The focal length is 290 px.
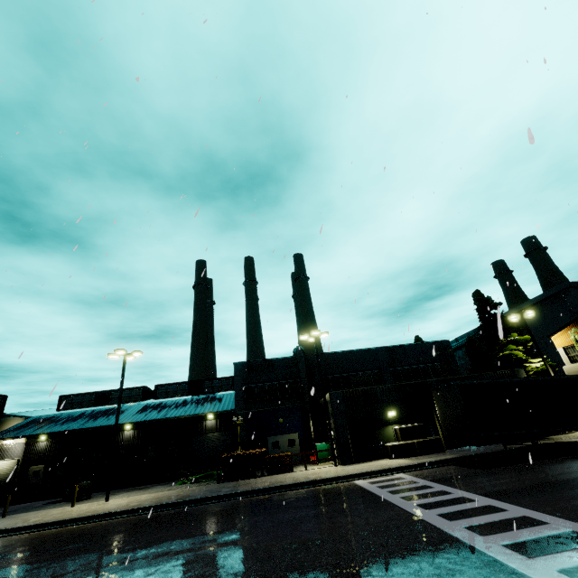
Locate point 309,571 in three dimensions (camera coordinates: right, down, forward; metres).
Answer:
(0.46, 6.35, 6.50)

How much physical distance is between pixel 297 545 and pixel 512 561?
513 centimetres

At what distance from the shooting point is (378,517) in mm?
9508

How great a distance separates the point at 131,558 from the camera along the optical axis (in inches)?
348

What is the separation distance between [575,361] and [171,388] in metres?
43.5

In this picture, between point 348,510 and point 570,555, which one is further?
point 348,510

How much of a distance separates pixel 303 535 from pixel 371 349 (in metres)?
25.8

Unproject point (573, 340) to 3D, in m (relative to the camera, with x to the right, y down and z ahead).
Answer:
(23.57, 4.30, 23.91)

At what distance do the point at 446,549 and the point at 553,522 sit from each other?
3.12 meters

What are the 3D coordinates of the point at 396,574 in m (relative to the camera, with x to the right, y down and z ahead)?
(2.19, 5.79, 5.85)

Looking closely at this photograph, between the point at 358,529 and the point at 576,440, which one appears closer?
the point at 358,529

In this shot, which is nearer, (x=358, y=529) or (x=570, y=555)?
(x=570, y=555)

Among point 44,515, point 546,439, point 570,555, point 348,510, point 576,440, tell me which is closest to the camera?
point 570,555

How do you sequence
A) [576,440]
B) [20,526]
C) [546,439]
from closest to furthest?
[20,526] < [576,440] < [546,439]

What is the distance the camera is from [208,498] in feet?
51.2

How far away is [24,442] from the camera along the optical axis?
32.7m

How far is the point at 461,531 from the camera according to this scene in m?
7.50

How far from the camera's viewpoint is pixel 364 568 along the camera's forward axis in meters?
6.29

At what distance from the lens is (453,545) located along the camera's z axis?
6.81 meters

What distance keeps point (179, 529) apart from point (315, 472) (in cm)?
1027

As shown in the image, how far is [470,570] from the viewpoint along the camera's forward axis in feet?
18.5

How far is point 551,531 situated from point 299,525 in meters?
6.94

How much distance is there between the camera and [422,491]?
11.9 m
